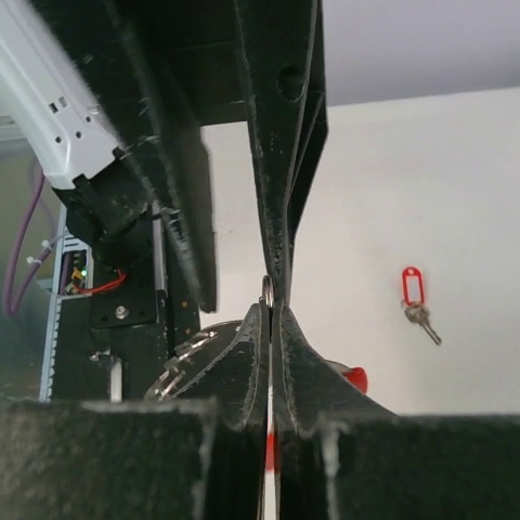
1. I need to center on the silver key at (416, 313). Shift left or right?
I'd say right.
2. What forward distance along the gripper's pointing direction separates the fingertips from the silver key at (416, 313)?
0.199 m in the pointing direction.
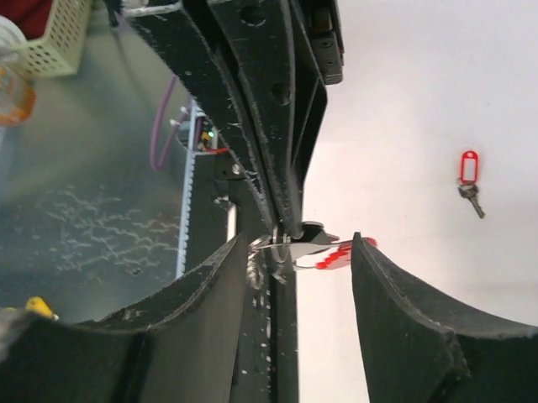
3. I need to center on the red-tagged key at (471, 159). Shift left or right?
I'd say right.
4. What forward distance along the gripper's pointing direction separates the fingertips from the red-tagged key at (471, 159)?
0.277 m in the pointing direction.
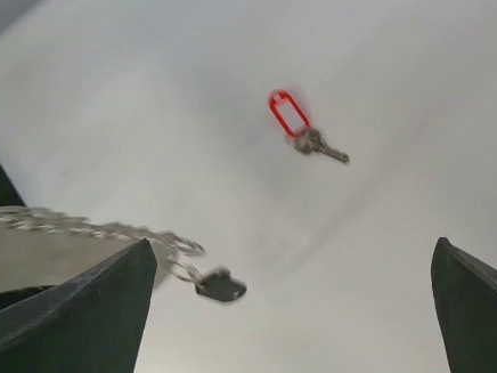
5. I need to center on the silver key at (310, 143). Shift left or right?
I'd say right.
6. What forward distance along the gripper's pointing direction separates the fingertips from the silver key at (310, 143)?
0.233 m in the pointing direction.
